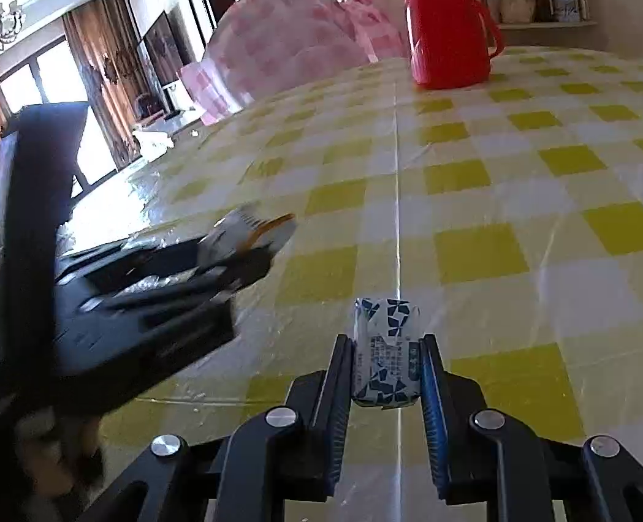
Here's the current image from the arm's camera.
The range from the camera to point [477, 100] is 464 mm.
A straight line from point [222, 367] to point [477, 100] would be 467 mm long.
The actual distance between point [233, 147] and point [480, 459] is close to 613 mm.
